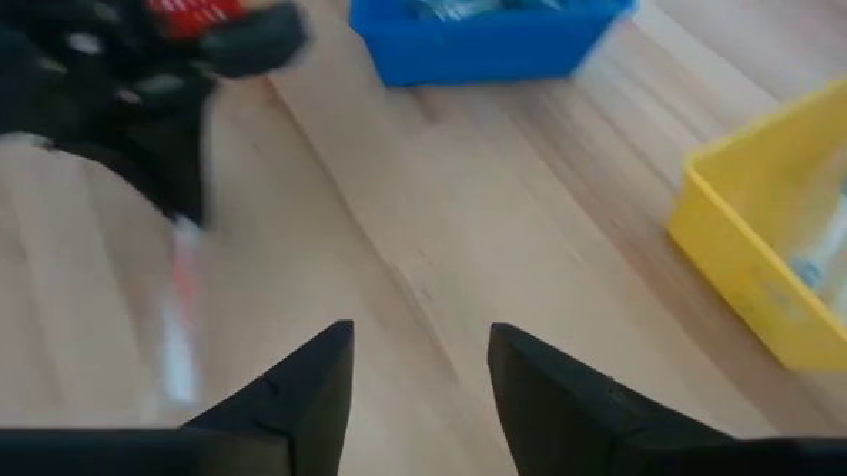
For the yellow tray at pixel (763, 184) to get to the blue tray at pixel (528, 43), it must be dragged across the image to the left.
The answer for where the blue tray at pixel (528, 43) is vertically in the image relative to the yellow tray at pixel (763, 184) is up.
